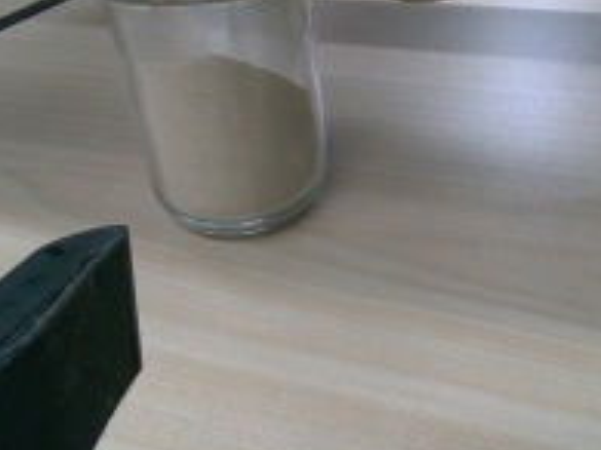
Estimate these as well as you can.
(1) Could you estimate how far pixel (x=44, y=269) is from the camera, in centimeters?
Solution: Close to 8.2 cm.
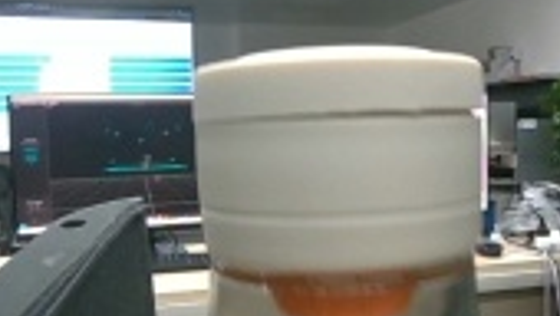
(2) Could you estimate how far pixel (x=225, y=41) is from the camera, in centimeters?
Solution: Close to 519.4 cm.
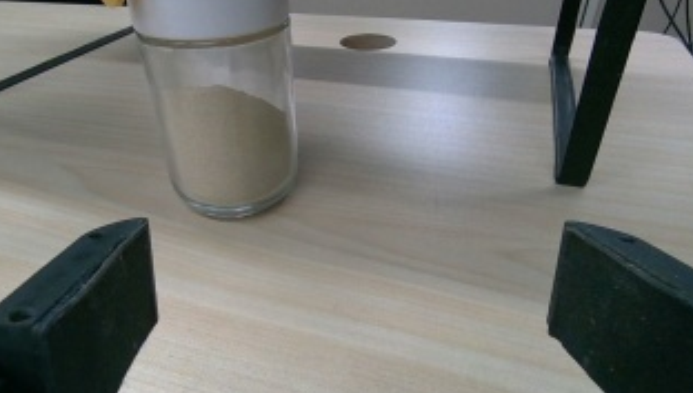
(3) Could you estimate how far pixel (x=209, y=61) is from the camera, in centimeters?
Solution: Close to 22.7 cm.
